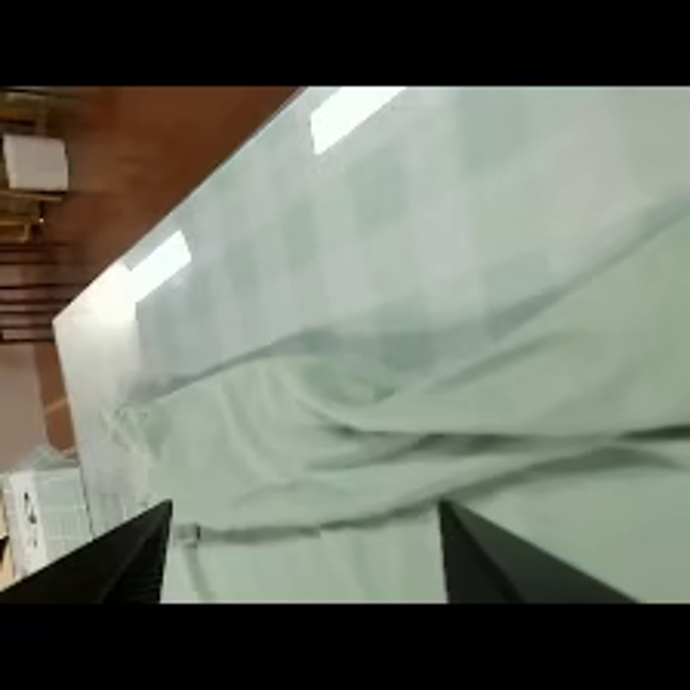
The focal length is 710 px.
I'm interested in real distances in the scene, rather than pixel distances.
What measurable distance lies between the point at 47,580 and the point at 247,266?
0.374 m

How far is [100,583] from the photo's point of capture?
14.2 cm

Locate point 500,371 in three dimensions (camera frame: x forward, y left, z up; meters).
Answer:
(0.316, -0.090, 0.005)

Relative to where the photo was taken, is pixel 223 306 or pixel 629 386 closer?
pixel 629 386

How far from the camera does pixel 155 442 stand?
24.60 inches

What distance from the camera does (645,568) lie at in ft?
0.893

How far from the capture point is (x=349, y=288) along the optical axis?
401 mm

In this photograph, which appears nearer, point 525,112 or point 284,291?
point 525,112

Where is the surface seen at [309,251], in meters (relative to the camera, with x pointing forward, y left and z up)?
(0.430, -0.006, 0.081)

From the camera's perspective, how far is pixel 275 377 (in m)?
0.457

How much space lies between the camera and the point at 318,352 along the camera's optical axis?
1.432 ft

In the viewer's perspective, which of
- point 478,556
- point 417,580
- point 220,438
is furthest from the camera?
point 220,438

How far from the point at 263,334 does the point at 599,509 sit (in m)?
0.264

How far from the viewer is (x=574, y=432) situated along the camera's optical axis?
0.290 meters

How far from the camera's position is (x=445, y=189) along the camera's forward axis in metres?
0.331

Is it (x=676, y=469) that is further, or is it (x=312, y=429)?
(x=312, y=429)

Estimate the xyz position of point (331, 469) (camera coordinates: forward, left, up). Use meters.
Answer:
(0.422, -0.019, -0.052)

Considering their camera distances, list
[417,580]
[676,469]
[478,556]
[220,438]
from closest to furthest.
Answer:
[478,556] < [676,469] < [417,580] < [220,438]

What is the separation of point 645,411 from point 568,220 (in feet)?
0.262

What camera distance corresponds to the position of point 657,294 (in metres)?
0.250

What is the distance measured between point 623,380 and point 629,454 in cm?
2.9

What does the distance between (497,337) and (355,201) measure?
12.1 centimetres

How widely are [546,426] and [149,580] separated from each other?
19.2cm
